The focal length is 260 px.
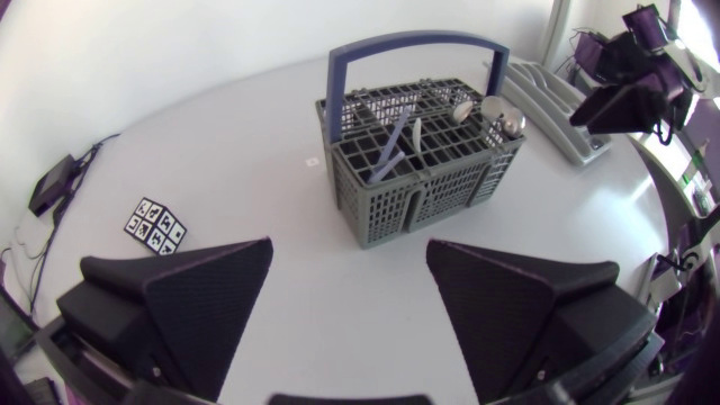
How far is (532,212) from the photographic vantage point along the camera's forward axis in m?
0.32

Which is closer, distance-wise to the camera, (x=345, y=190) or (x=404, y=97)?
(x=345, y=190)

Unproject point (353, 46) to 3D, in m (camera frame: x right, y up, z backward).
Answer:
(0.004, 0.109, -0.184)

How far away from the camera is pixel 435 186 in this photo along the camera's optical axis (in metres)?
0.25

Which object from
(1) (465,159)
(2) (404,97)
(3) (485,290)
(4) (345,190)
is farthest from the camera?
(2) (404,97)

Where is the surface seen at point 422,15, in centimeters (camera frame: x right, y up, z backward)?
(23.3, 53.7, -66.2)

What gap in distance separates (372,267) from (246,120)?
37.3 centimetres

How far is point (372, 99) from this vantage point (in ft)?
0.96

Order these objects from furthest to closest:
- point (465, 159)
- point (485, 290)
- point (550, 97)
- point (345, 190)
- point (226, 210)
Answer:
point (550, 97) → point (226, 210) → point (345, 190) → point (465, 159) → point (485, 290)

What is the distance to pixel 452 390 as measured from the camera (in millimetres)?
185

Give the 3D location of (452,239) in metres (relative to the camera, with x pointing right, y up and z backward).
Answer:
(0.132, -0.071, -0.303)

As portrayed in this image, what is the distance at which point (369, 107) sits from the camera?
289 mm

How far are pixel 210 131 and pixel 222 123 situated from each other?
0.03 meters

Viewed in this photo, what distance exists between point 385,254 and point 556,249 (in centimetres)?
26.4

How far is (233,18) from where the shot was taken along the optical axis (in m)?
0.48

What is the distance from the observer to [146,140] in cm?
46.2

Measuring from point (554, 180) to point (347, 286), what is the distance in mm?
406

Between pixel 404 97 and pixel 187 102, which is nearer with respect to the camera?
pixel 404 97

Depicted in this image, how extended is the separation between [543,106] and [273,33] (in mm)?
704

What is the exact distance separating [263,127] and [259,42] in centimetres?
28.6

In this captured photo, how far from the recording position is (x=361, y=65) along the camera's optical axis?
0.61 metres

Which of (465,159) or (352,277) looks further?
(352,277)

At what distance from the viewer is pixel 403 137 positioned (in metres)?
0.25
